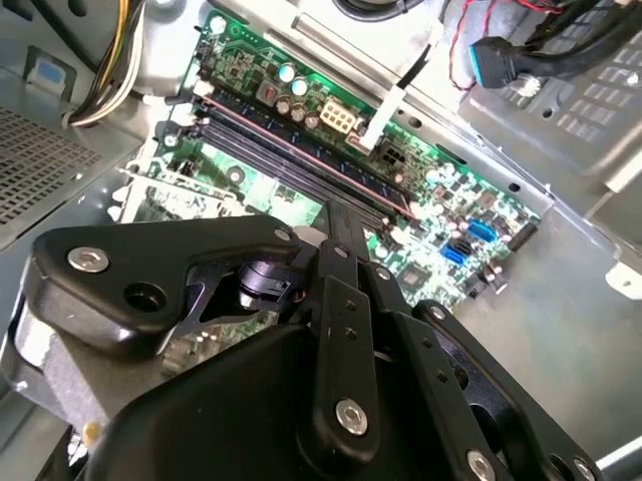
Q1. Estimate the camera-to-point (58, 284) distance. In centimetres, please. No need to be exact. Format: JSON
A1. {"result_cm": 6}

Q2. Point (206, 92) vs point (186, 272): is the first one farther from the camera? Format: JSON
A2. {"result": true}

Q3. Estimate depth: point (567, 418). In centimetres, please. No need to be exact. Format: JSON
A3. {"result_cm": 20}

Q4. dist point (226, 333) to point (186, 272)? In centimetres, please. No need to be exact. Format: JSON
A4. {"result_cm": 26}

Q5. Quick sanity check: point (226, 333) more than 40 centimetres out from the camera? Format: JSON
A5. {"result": false}

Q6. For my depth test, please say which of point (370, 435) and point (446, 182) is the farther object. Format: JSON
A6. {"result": "point (446, 182)"}

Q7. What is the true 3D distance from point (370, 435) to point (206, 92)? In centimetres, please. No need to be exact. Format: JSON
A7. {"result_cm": 20}

